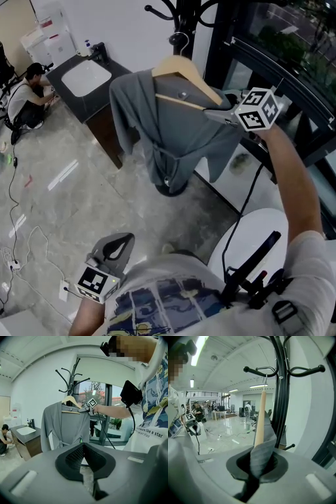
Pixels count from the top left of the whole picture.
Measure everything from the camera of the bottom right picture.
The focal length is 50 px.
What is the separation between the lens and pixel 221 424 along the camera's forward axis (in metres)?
3.003

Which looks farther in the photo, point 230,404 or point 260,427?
point 230,404

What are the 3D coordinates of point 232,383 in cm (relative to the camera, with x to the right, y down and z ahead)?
(-150.1, -260.9, 303.2)

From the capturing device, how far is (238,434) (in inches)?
82.87

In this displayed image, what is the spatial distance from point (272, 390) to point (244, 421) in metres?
3.389

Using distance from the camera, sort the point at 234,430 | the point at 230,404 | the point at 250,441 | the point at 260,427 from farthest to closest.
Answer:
the point at 230,404 → the point at 234,430 → the point at 250,441 → the point at 260,427

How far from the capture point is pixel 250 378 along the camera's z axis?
243.8cm

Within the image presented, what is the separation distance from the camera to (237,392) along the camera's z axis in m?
4.965

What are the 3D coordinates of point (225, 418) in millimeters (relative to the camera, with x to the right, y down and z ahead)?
(-2372, -102, 4318)

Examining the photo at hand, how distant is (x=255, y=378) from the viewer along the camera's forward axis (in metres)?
2.327

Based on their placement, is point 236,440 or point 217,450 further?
point 236,440

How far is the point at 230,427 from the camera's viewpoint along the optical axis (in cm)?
266.8

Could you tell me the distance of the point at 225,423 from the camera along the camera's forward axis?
3.193 meters

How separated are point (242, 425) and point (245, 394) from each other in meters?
3.238

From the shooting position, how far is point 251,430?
2524mm

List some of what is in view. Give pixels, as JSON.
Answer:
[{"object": "wooden hanger", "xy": [259, 418]}]

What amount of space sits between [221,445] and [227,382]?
376.6 cm

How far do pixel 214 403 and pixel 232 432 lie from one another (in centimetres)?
442.2
